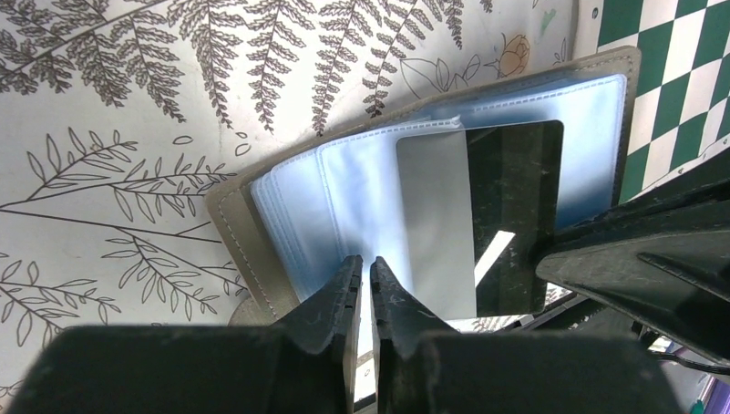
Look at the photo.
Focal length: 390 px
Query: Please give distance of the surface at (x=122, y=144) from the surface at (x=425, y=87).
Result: 101 millimetres
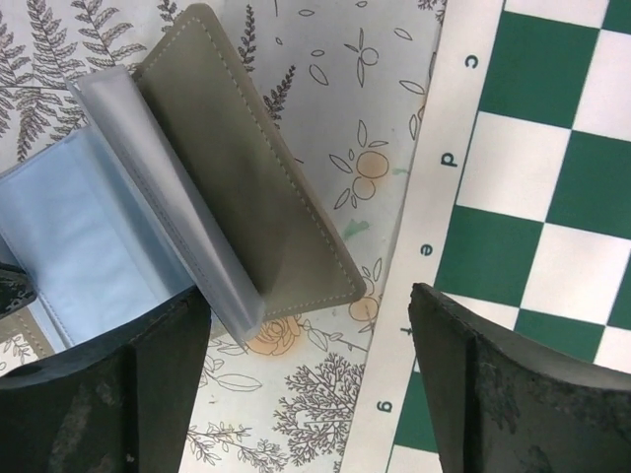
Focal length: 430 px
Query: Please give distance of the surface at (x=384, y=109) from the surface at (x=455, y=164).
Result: 36 millimetres
